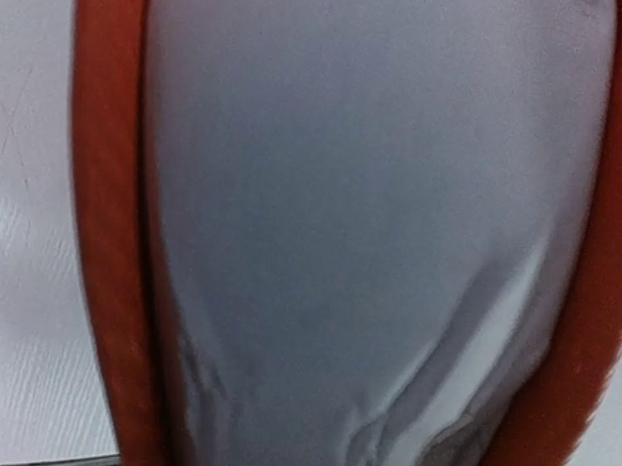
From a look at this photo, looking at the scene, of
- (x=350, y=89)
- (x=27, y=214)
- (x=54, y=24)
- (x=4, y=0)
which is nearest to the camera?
(x=350, y=89)

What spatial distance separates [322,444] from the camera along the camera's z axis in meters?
0.062

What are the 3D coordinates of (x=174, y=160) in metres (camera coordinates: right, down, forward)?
(-0.019, -0.010, 0.061)

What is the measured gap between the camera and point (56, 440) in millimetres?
277

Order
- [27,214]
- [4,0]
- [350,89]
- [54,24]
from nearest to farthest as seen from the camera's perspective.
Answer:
[350,89] → [4,0] → [54,24] → [27,214]

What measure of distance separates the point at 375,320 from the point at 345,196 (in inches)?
0.71

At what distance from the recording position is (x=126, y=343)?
0.065m

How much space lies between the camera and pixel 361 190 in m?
0.060

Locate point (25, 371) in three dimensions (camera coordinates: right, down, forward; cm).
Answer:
(-18.7, 9.2, 24.5)

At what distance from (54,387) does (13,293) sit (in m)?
0.081

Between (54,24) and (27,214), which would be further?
(27,214)

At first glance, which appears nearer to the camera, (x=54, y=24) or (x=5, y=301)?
(x=54, y=24)

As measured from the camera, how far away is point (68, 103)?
0.726ft

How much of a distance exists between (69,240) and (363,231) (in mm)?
245

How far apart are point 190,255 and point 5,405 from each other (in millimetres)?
278

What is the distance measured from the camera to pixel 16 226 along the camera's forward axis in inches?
8.63

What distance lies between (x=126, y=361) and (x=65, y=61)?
21.6 cm

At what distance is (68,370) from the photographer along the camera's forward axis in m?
0.273

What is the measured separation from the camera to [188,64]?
0.059m

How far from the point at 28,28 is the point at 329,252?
22.5cm

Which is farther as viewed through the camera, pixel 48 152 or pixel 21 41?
pixel 48 152

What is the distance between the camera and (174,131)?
61 millimetres

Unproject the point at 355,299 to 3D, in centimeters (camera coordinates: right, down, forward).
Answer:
(0.6, 0.9, 6.2)
